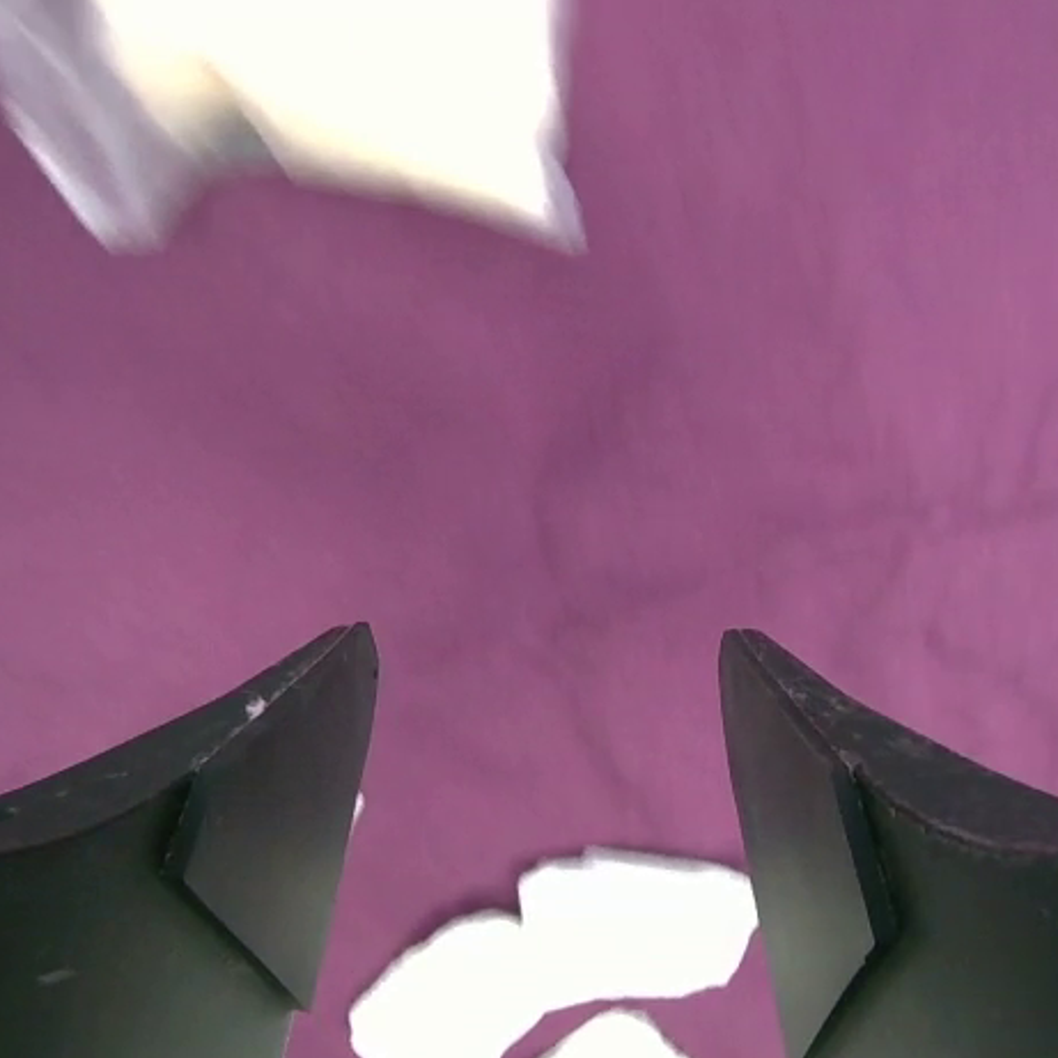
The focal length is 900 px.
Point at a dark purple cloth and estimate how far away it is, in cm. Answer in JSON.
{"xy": [912, 377], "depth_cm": 24.3}
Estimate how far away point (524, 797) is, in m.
0.280
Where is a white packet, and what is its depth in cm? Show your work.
Location: (414, 90)
Endpoints: (8, 115), (563, 115)
Apparent span = 563 - 8 = 555 px
Real span ≈ 11.6 cm
Depth = focal length * real span / apparent span = 900 * 11.6 / 555 = 18.8 cm
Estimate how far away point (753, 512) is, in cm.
25.2
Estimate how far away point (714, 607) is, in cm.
26.3
